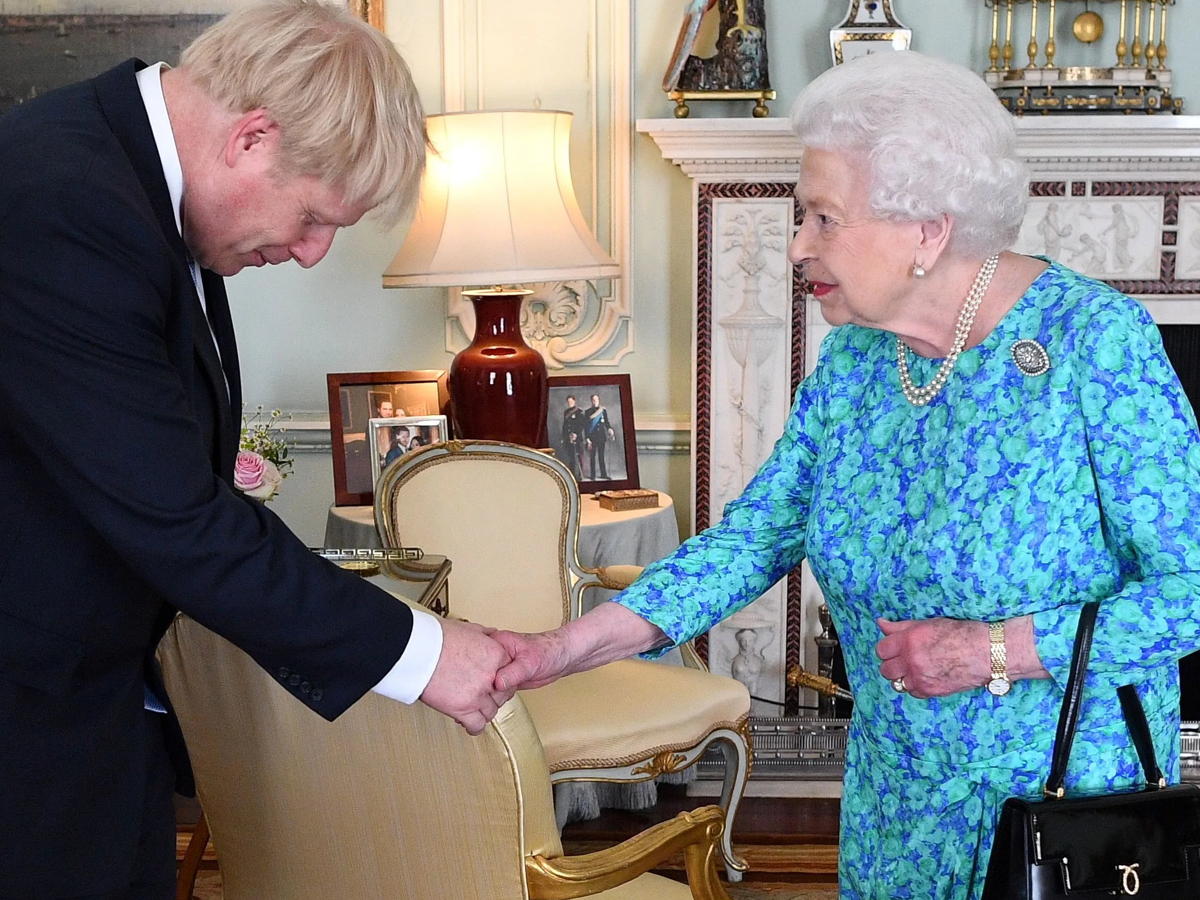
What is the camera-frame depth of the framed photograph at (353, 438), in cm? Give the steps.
Edges: (368, 372), (368, 505)
Physical span across the view ≈ 32.9 cm
Span in the image = 505 − 372 = 133 px
Focal length ≈ 1980 px
Distance = focal length × physical span / span in the image = 1980 × 32.9 / 133 = 489.8 cm
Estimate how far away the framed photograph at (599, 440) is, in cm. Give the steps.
Edges: (593, 374), (593, 492)
Physical span across the view ≈ 30.1 cm
Span in the image = 492 − 374 = 118 px
Distance = focal length × physical span / span in the image = 1980 × 30.1 / 118 = 505.1 cm
